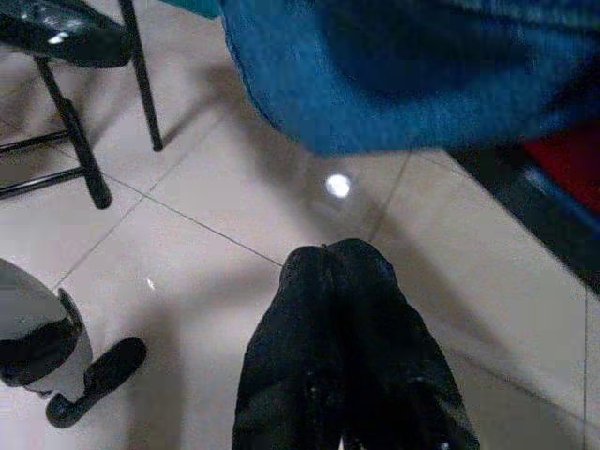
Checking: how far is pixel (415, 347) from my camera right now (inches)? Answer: Roughly 2.4 in.
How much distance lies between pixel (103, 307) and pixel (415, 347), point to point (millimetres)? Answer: ~844 mm
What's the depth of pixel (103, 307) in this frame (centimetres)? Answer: The depth is 77.6 cm.
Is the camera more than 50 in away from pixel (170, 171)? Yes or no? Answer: No.
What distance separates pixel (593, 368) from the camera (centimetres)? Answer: Around 83.1 cm.
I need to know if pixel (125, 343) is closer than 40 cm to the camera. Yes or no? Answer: No.
